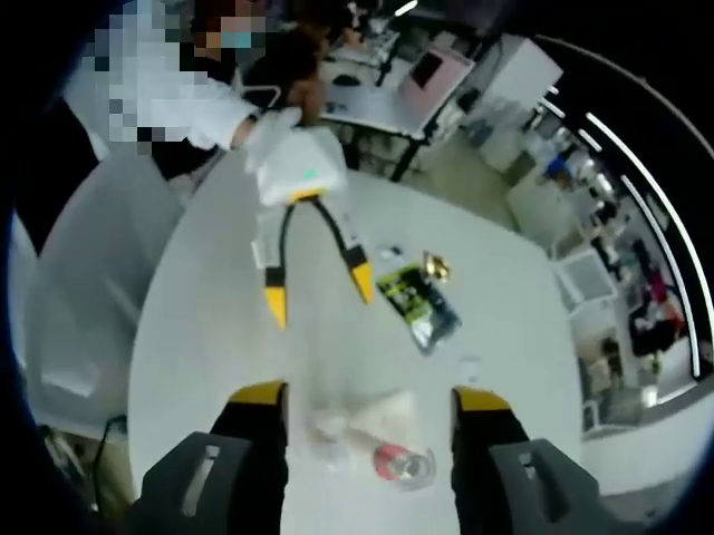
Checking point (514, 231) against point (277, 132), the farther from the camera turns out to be point (514, 231).
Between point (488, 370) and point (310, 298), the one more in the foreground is point (310, 298).
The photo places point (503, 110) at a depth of 2506 mm.
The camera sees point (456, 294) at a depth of 487 mm.
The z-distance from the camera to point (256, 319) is 318 mm.
